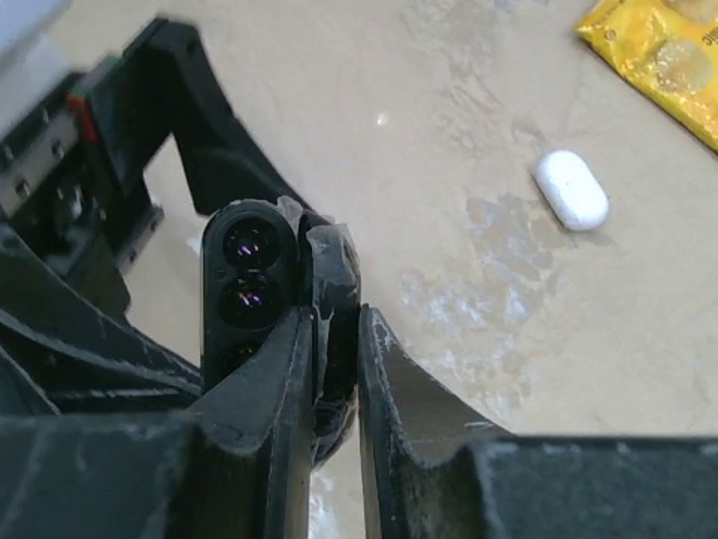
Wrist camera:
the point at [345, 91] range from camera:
48.6 cm
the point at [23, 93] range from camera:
18.9 cm
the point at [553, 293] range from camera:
44.1 cm
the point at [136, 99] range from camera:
22.6 cm
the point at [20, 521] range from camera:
3.0 cm
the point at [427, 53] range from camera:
50.4 cm
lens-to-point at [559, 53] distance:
51.3 cm
